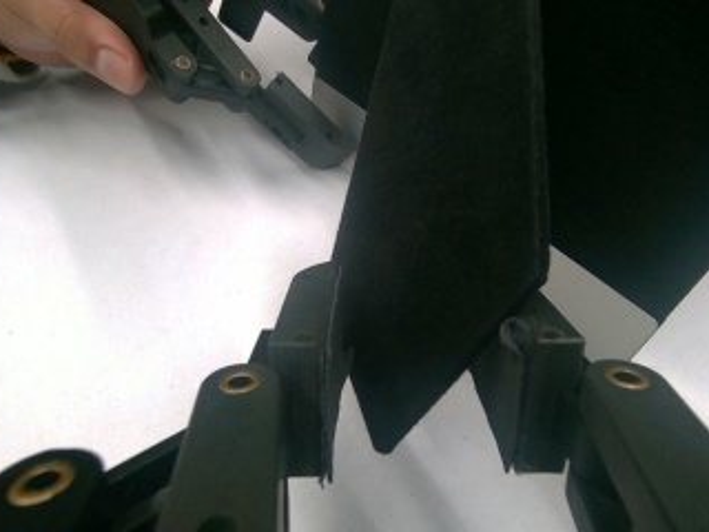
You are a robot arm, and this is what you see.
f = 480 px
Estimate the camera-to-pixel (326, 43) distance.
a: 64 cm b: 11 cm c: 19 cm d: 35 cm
c
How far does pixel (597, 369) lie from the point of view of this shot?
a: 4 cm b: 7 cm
b
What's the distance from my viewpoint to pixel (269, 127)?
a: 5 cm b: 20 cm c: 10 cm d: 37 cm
b
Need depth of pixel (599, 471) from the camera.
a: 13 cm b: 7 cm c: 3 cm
b
